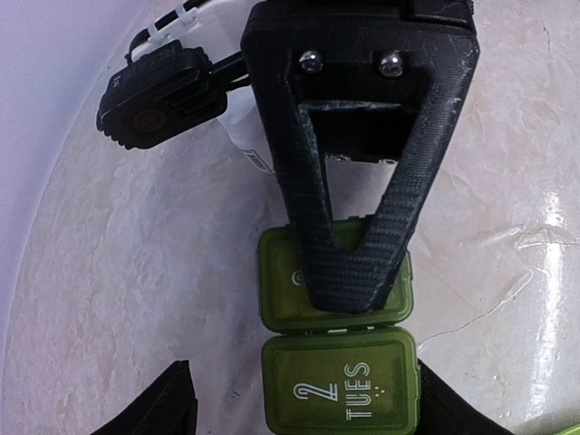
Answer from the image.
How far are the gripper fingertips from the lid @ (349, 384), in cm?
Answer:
Around 2.5 cm to the lid @ (349, 384).
